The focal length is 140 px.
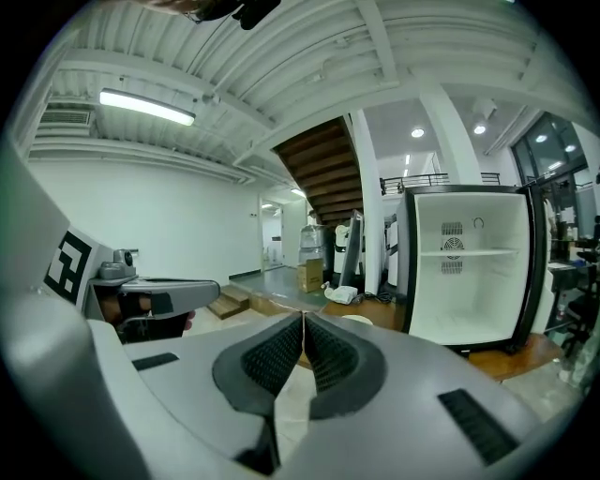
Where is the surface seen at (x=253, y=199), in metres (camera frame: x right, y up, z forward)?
(-1.680, 1.654, 5.177)

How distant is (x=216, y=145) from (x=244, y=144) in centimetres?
80.0

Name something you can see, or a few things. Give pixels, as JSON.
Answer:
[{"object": "table", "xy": [511, 361]}, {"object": "plate", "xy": [356, 322]}, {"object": "fridge", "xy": [469, 273]}]

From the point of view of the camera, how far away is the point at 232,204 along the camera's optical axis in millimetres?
4512

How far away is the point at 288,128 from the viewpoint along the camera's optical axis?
8.062 feet

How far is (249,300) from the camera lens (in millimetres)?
3330

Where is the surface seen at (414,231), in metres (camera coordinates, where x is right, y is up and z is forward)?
(0.533, 0.050, 0.530)

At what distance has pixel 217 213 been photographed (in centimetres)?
407.7

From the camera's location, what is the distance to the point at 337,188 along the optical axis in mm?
3814

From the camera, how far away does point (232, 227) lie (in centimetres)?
454.7

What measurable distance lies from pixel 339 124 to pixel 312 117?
64.0cm

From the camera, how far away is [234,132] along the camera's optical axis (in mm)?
2708

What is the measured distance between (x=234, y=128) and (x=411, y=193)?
12.251ft

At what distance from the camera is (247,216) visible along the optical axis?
5005 mm
